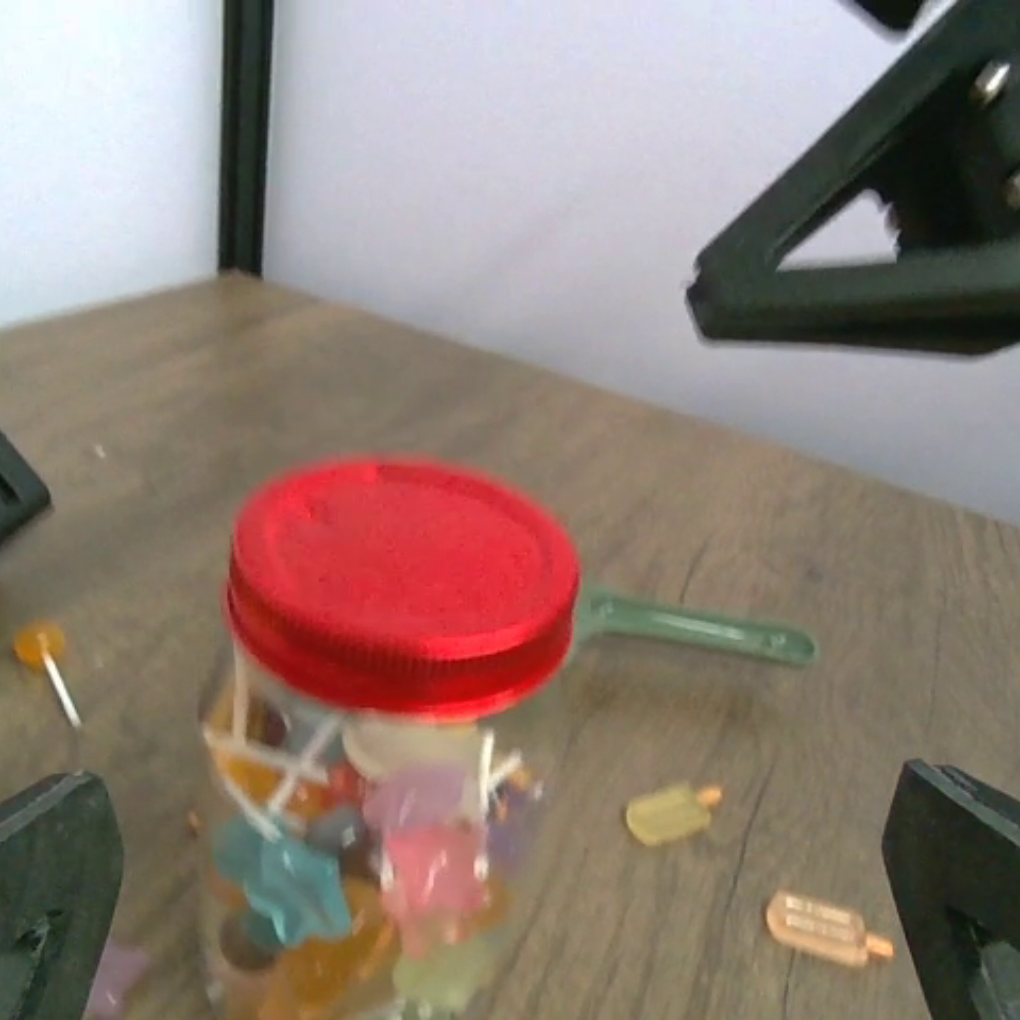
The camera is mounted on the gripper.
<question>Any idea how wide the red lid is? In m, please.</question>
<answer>0.057 meters.</answer>
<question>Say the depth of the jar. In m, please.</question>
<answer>0.129 meters.</answer>
